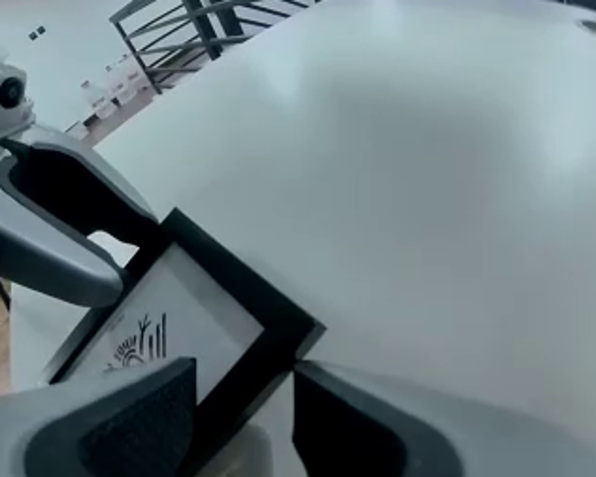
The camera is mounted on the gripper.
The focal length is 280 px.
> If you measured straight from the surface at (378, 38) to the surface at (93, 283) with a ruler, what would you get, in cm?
They're about 39.3 centimetres apart.
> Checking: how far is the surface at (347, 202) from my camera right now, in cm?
Approximately 17.6 centimetres.
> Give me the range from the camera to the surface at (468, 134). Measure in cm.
Close to 18.3 centimetres.
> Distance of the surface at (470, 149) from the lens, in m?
0.175 metres.
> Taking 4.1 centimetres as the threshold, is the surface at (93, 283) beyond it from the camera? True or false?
True
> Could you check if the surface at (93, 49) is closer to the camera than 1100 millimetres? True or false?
False
